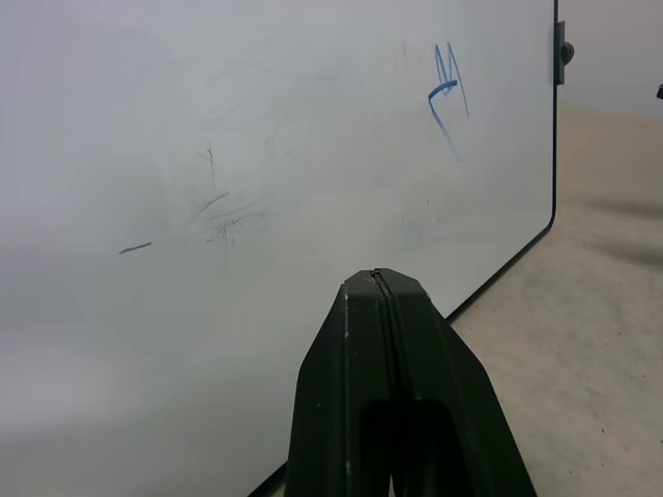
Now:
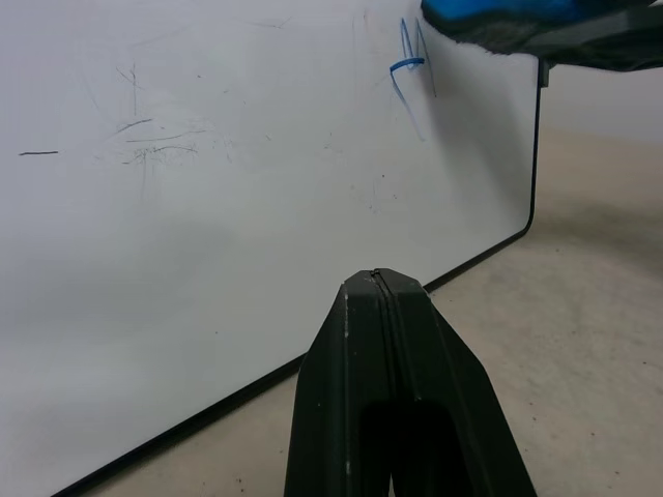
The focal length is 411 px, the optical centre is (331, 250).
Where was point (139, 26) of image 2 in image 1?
[210, 103]
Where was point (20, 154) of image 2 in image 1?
[120, 253]
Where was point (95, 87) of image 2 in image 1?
[177, 172]
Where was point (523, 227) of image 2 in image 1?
[547, 223]
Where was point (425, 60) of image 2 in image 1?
[457, 82]
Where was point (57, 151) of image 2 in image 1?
[150, 243]
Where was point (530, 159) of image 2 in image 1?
[550, 157]
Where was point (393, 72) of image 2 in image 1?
[431, 100]
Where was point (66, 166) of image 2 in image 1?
[158, 255]
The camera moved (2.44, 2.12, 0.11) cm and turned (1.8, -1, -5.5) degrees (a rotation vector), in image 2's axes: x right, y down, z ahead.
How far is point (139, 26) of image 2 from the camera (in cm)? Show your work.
Same point in image 1: (210, 103)
Lens distortion: small
With the camera's turn undone = (210, 103) rotated by (-1.8, 1, 5.5) degrees = (233, 108)
Disparity in x = 233 − 139 = 94 px
Pixels from centre = 233 − 331 = -98 px
Depth = (focal length × move right − pixels from centre × move ahead) / disparity = (411 × 2.44 − (-98) × 0.11) / 94 = (1002.84 − (-10.78)) / 94 = 1013.62 / 94 = 10.8 cm
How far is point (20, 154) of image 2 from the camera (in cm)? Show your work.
Same point in image 1: (120, 253)
Lens distortion: small
With the camera's turn undone = (120, 253) rotated by (-1.8, 1, 5.5) degrees = (129, 246)
Disparity in x = 129 − 20 = 109 px
Pixels from centre = 129 − 331 = -202 px
Depth = (focal length × move right − pixels from centre × move ahead) / disparity = (411 × 2.44 − (-202) × 0.11) / 109 = (1002.84 − (-22.22)) / 109 = 1025.06 / 109 = 9.4 cm
